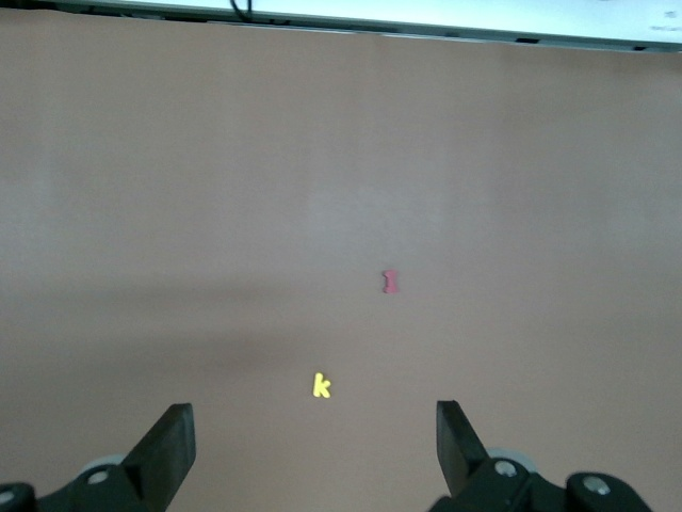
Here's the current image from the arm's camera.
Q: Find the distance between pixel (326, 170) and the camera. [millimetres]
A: Looks like 581 millimetres.
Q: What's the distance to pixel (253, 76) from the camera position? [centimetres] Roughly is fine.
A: I'd estimate 57 centimetres.
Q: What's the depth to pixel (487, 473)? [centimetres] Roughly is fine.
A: That's 10 centimetres.
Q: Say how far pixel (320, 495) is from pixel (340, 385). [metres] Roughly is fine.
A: 0.16 metres
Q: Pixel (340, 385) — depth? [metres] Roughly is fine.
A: It's roughly 0.59 metres from the lens.
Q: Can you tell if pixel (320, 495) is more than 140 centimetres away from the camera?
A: Nope
